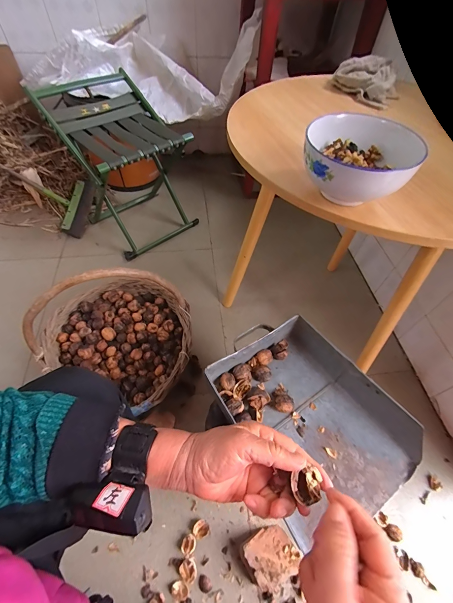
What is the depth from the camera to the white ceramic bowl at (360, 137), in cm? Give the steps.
Edge pixels: (303, 154), (428, 154)
Real size across the line of sight ≈ 15.9 cm
Size in the image = 428 - 303 = 125 px
Focal length ≈ 280 px
Distance = focal length * real size / size in the image = 280 * 15.9 / 125 = 35.6 cm
